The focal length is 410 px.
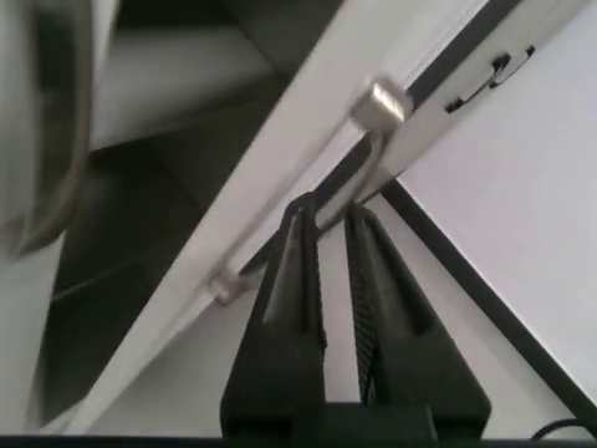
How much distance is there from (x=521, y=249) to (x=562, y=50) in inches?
19.23

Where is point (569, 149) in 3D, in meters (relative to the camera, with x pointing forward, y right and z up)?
(0.975, 0.648, 0.177)

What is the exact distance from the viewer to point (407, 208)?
1.22 m

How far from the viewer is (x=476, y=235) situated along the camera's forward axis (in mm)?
1091

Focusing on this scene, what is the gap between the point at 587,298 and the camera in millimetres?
1018

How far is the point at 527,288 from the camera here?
1.09m

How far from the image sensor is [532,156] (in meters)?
1.02

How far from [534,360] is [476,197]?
469 mm

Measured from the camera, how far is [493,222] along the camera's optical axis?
108.9 cm

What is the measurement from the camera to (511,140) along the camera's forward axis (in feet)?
3.34

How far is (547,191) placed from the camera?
1.02 metres

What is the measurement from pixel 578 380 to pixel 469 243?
1.487 ft

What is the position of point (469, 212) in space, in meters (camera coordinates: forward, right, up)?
(1.087, 0.455, 0.031)

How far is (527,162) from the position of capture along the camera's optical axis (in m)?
1.03

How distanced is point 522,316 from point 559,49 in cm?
67.9

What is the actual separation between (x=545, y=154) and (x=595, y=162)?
10.5 centimetres

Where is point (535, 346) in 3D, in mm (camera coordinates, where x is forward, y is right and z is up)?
(1109, 650, -337)

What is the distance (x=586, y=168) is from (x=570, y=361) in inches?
20.24
